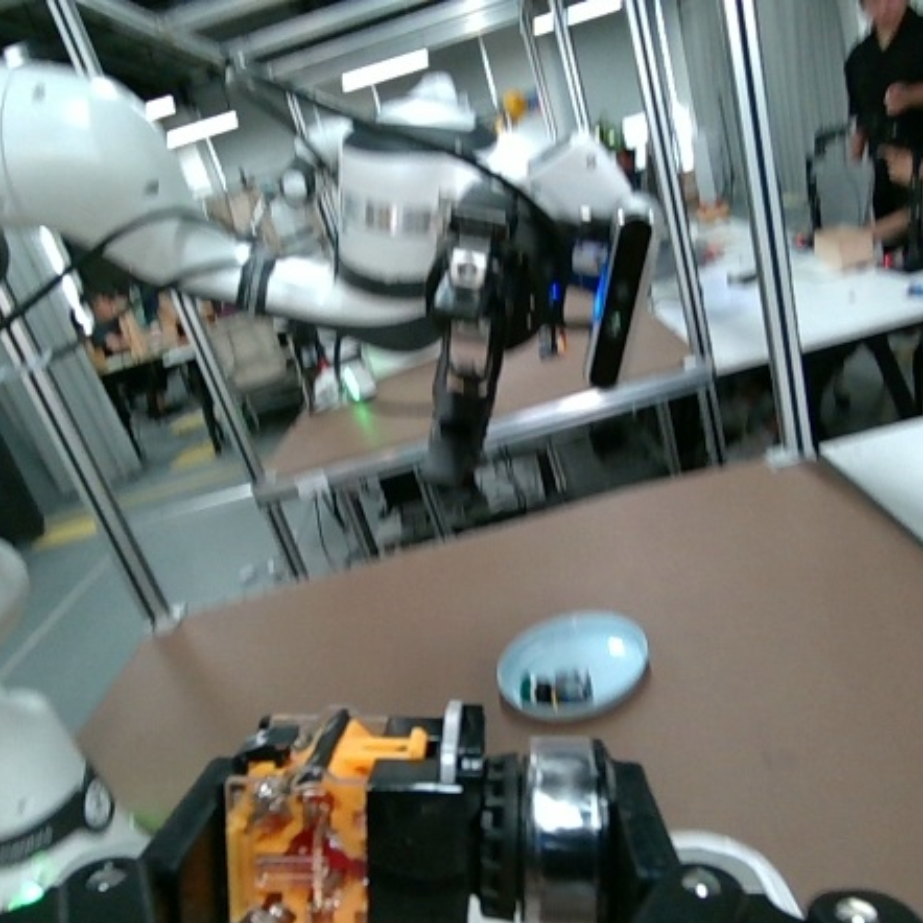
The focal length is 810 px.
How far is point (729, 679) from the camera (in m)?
0.89
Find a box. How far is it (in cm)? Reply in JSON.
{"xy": [844, 249], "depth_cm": 255.0}
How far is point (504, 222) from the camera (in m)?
0.49
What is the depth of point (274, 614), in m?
1.35
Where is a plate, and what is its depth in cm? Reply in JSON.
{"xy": [575, 667], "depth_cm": 96.5}
